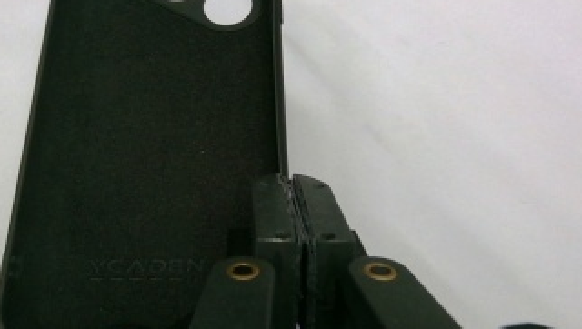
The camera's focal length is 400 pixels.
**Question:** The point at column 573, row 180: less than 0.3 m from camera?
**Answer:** yes

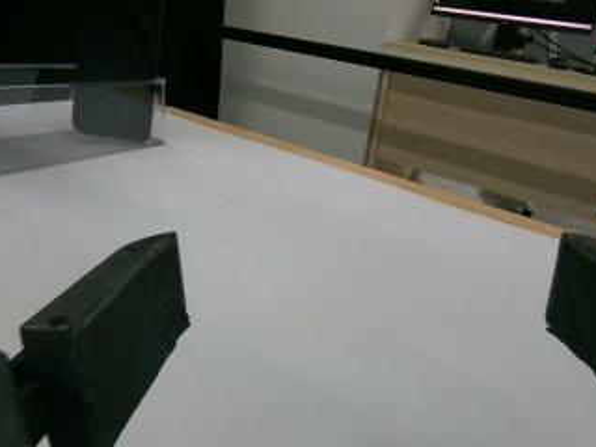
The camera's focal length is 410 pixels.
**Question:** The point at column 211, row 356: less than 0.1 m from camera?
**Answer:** no

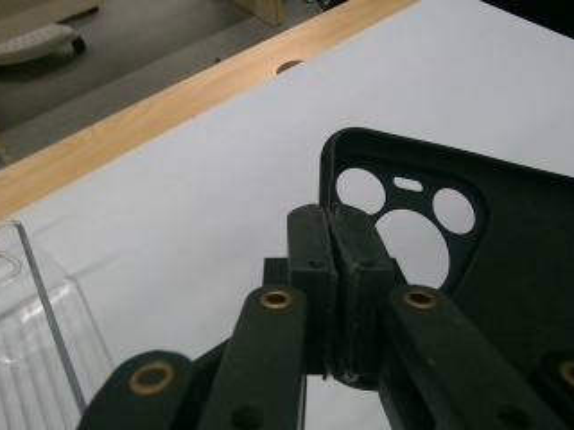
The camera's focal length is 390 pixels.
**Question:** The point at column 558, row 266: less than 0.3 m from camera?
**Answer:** yes

